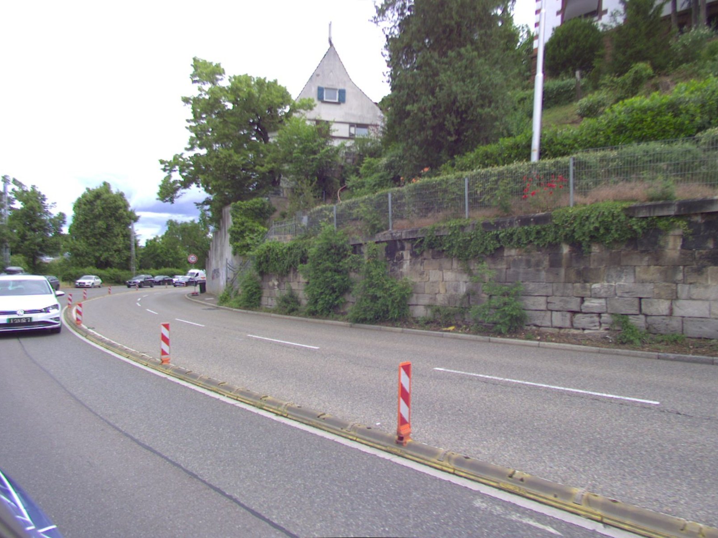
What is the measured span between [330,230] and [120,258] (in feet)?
198

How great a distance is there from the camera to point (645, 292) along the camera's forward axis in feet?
27.2

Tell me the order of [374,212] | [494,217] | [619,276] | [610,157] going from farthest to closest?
1. [374,212]
2. [494,217]
3. [610,157]
4. [619,276]

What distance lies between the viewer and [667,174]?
8.75 metres

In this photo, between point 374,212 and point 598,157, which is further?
point 374,212

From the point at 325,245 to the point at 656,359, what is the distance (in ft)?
30.8

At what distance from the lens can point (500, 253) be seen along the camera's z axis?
10.3 metres

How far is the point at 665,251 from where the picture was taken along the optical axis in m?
8.09

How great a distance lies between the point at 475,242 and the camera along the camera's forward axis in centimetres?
1060

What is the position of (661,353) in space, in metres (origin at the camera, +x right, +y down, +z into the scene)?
(5.31, 1.44, 7.78)

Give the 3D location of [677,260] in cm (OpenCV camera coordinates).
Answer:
(571, -15, 794)

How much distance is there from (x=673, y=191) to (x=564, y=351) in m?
3.46

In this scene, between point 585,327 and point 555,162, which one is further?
point 555,162

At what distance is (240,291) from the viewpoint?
68.8 feet

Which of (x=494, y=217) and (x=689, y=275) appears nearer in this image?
(x=689, y=275)

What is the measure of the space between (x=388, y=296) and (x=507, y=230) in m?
3.75

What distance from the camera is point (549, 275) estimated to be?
9.51 metres

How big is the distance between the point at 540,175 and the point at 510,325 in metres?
3.38

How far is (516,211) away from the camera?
10357 millimetres

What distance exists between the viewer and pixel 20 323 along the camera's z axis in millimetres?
12275

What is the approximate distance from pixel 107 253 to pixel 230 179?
140 ft

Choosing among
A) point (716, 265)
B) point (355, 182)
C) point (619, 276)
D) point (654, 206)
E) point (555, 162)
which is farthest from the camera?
point (355, 182)

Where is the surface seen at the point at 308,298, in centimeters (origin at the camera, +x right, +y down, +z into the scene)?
(-166, 95, 1490)
